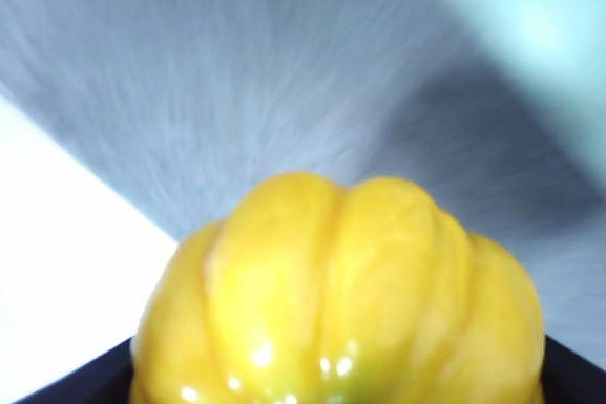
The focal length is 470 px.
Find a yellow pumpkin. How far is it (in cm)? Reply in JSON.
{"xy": [331, 323], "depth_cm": 7.2}
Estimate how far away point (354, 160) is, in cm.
18.4
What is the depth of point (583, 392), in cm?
7.9
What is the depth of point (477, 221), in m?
0.186
